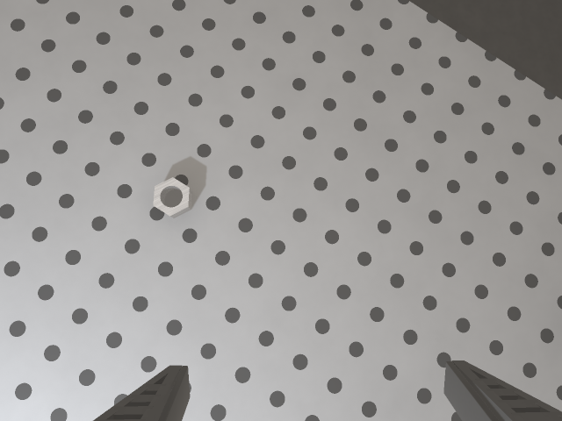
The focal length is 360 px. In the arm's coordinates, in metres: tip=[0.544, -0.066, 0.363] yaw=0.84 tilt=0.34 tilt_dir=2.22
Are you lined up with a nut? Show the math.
Nut: pixel (164, 190)
Where the gripper would land: (274, 298)
Error right in the picture ≈ -0.124 m
Error up in the picture ≈ 0.124 m
Picture right, in the arm's axes = (cos(yaw), sin(yaw)) = (cos(0.84), sin(0.84)) = (0.667, 0.745)
Picture up, in the arm's axes = (-sin(yaw), cos(yaw)) = (-0.745, 0.667)
Move = error right × picture right + error up × picture up = -0.124 × (0.667, 0.745) + 0.124 × (-0.745, 0.667) = (-0.175, -0.010) m
Goal = tip + move = (0.544, -0.066) + (-0.175, -0.010) = (0.369, -0.076) m
Length of the move = √((-0.175)² + (-0.010)²) = 0.175 m
Lined up (within 0.02 m)? 0.175 ≥ 0.02, so no
